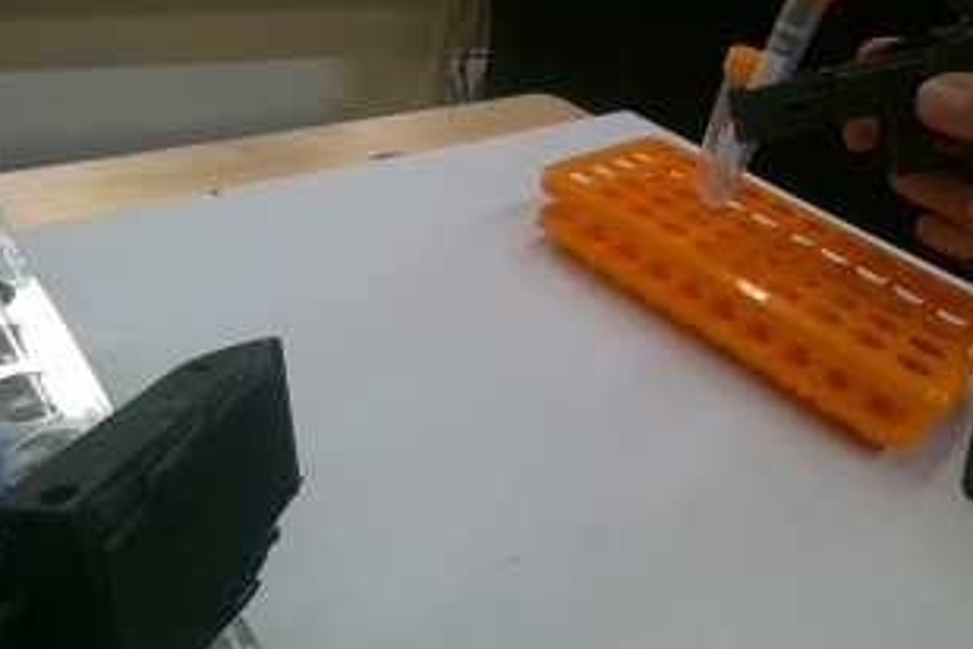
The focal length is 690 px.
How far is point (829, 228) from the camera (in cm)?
40.8
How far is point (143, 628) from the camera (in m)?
0.06
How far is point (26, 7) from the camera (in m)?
1.20
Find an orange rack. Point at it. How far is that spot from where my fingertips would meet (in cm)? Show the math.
Where the fingertips would meet: at (617, 361), depth ≈ 11.2 cm
Orange rack: at (788, 269), depth ≈ 36.0 cm
Forward = object depth - fingertip depth = 36.0 - 11.2 = 24.8 cm
Right of the fingertips ≈ 11.2 cm
Down from the fingertips ≈ -4.4 cm
Straight-line distance = √(forward² + right² + down²) = √(24.8² + 11.2² + (-4.4)²) = 27.6 cm
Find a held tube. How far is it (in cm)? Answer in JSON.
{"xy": [791, 26], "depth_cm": 30.3}
